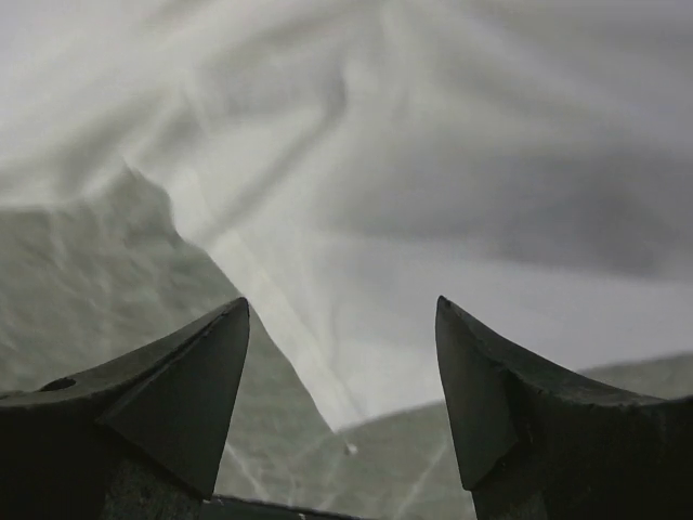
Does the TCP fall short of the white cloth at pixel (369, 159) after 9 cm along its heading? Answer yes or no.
no
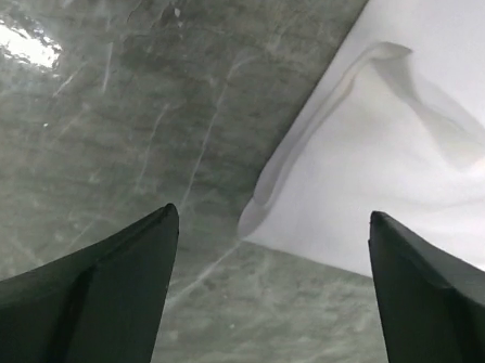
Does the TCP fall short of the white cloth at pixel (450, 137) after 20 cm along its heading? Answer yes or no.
no
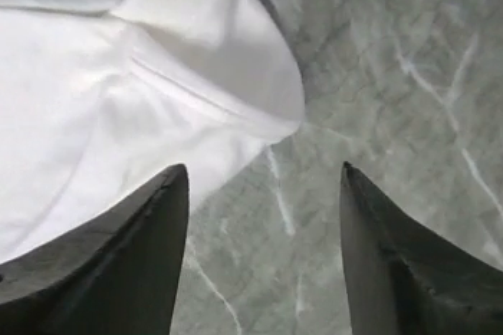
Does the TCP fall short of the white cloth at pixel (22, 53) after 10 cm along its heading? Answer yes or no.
no
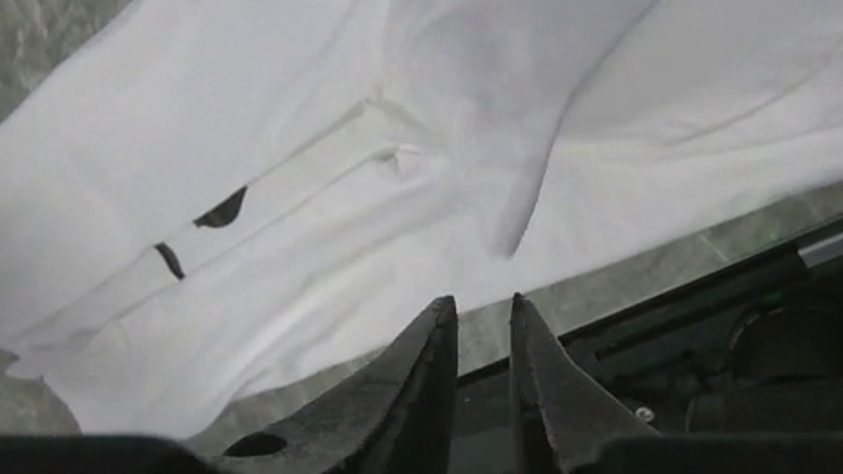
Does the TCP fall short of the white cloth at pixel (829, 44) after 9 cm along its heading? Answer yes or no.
yes
